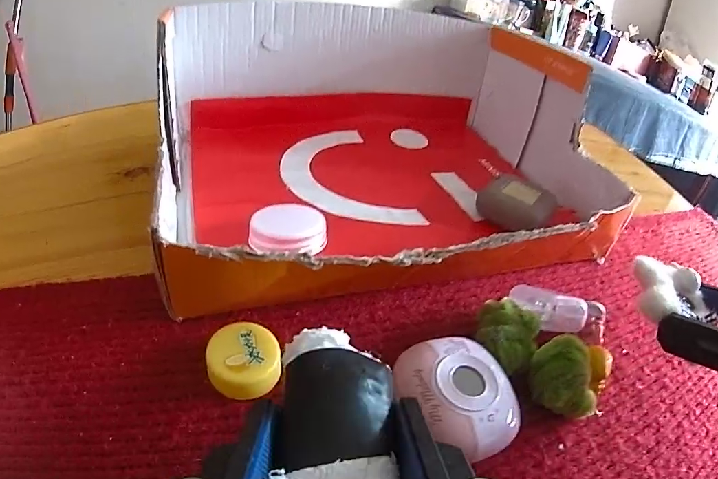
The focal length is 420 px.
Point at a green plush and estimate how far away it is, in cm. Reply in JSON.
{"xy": [561, 361], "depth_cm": 15.5}
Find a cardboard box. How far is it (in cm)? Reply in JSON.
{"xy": [225, 51], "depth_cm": 27.0}
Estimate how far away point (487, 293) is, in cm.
21.2
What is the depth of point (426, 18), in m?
0.292
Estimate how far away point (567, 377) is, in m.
0.153
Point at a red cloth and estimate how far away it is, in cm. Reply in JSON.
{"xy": [99, 380], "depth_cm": 15.4}
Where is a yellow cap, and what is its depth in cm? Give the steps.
Location: (244, 352)
Edges: (243, 322), (243, 400)
Apparent size = 400 - 322 = 78 px
Actual size: about 3.1 cm
Depth = focal length * actual size / apparent size = 420 * 3.1 / 78 = 16.7 cm
